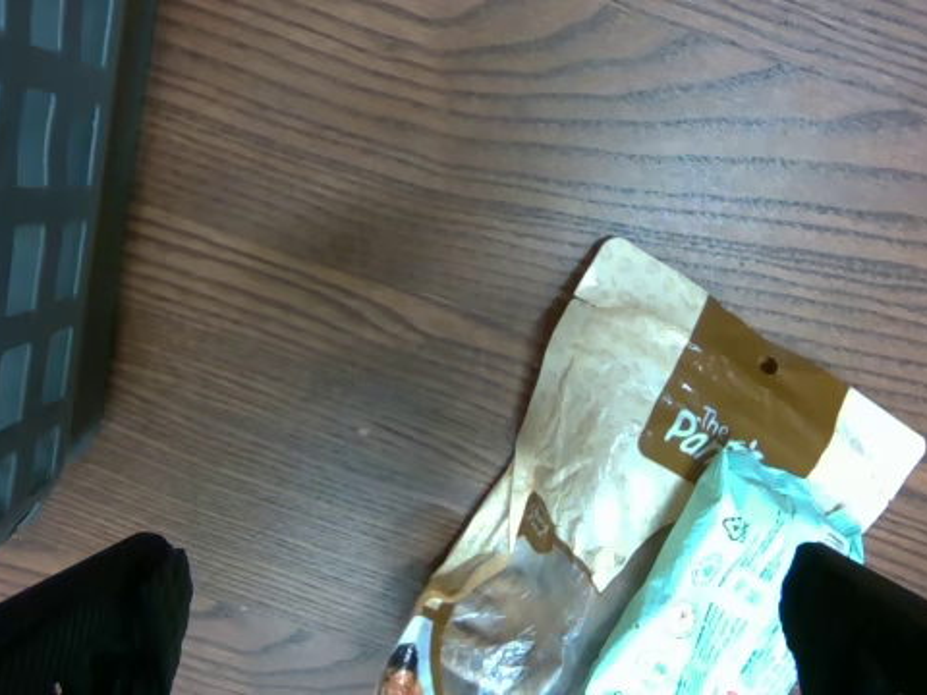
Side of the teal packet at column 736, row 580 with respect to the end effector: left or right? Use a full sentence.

Horizontally, the teal packet at column 736, row 580 is offset from the gripper to the right.

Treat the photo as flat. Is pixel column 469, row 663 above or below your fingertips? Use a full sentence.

Pixel column 469, row 663 appears below the fingertips in the photo.

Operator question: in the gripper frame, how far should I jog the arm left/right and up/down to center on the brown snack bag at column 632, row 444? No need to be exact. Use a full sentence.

The in-plane displacement from the gripper axis to the brown snack bag at column 632, row 444 amounts to 5 centimetres right and 5 centimetres down.

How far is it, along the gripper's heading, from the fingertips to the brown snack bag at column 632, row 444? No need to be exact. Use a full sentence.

Measured along the approach axis, the fingertips are short of the brown snack bag at column 632, row 444 by 11 centimetres.

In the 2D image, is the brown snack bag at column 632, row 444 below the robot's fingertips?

No.

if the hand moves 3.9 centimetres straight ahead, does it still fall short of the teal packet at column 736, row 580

yes

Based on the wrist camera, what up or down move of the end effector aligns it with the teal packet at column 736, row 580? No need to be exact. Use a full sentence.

In the end effector frame, the vertical misalignment between the approach axis and the teal packet at column 736, row 580 is 9 centimetres down.

